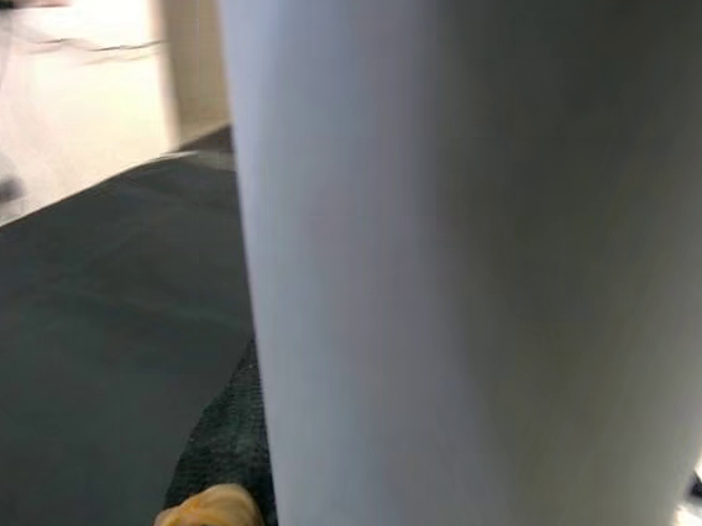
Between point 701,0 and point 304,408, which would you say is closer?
point 701,0

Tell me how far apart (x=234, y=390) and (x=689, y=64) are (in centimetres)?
6.5

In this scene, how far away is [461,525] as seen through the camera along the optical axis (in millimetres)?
57

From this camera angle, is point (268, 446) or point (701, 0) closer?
point (701, 0)

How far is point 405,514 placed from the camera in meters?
0.06

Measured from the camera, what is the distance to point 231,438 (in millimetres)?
68

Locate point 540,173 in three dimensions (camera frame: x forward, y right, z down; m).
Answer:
(0.042, 0.016, -0.008)

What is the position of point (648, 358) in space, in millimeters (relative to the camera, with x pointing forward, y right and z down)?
(49, 30, 10)

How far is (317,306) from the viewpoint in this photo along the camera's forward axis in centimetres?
5.2

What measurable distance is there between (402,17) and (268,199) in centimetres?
2.1

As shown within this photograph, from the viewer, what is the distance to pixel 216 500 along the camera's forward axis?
0.07m

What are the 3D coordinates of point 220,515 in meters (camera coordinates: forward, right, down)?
(0.064, -0.017, 0.033)

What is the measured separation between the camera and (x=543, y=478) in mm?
54

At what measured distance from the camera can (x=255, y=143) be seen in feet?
0.16

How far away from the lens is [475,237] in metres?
0.04

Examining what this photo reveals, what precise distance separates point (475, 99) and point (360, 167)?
0.01m

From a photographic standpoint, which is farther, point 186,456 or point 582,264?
point 186,456

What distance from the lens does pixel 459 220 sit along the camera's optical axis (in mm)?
44

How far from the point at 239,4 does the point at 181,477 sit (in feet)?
0.19
